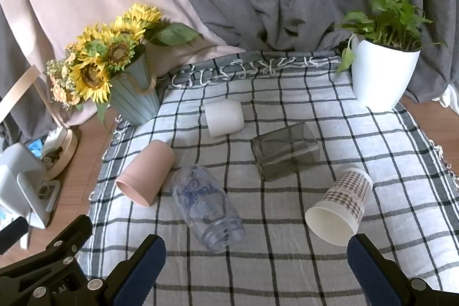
Prompt: With respect to the white plant pot located at 381,71, is the white cup located at 225,117 on the right or the left as seen in the photo?
Response: Left.

Prompt: Looking at the picture, would you say the white cup located at 225,117 is left or right of the beige checked cup located at 336,216?
Response: Left.

Prompt: Is the white cup located at 225,117 a place that the beige checked cup located at 336,216 reaches by moving closer to the camera or farther from the camera?
Response: Farther.

